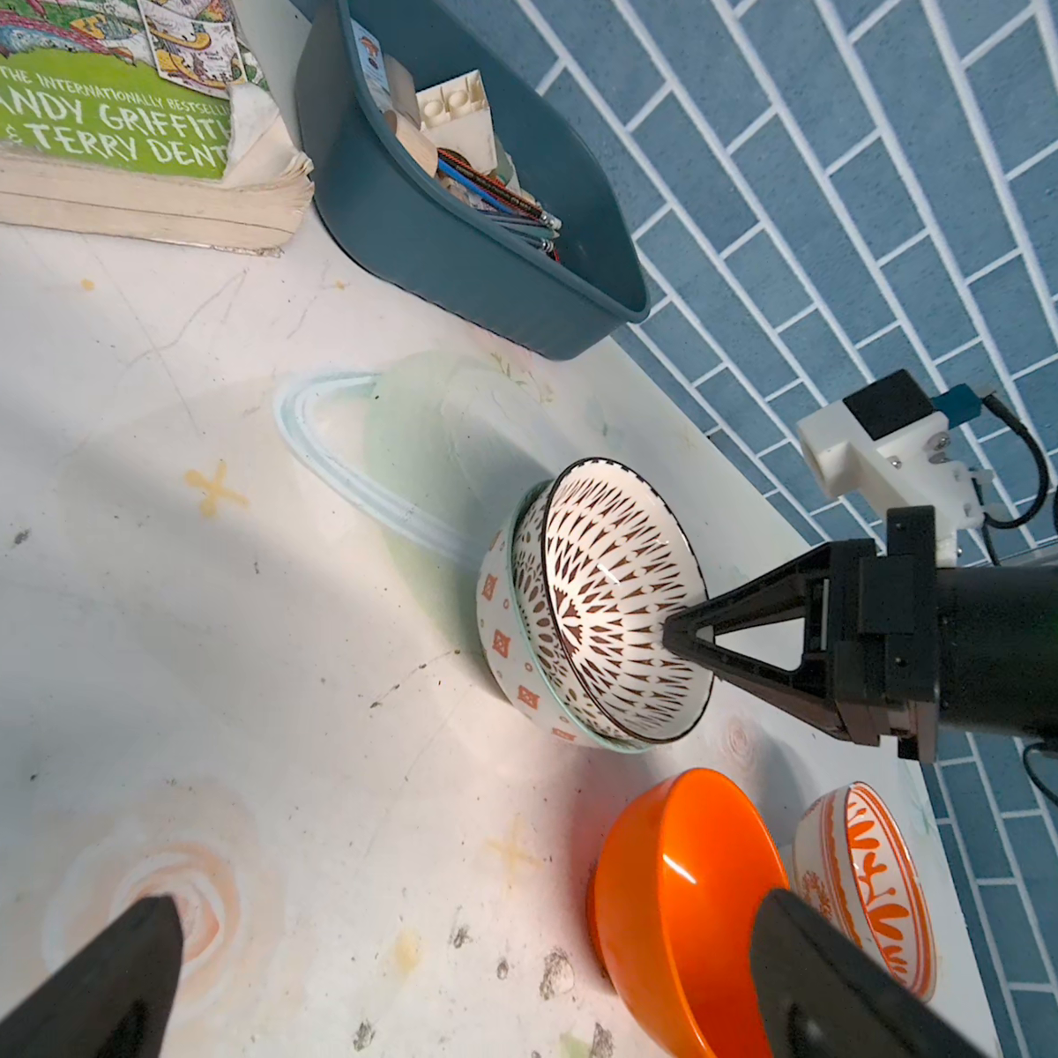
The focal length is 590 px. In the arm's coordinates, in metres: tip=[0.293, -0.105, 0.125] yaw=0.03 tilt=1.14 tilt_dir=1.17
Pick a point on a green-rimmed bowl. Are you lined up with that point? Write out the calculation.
Green-rimmed bowl: at (500, 646)
Where the gripper would land, going straight down: (194, 910)
Gap right in the picture ≈ 0.089 m
Gap up in the picture ≈ 0.087 m
Picture right, in the arm's axes = (cos(yaw), sin(yaw)) = (cos(0.03), sin(0.03)) = (1.000, 0.030)
Picture up, in the arm's axes = (-sin(yaw), cos(yaw)) = (-0.030, 1.000)
Move = gap right × picture right + gap up × picture up = 0.089 × (1.000, 0.030) + 0.087 × (-0.030, 1.000) = (0.086, 0.090) m
New position = tip + move = (0.293, -0.105) + (0.086, 0.090) = (0.379, -0.015) m
Distance to move = √(0.086² + 0.090²) = 0.124 m
Lined up (within 0.02 m)? 0.124 ≥ 0.02, so no
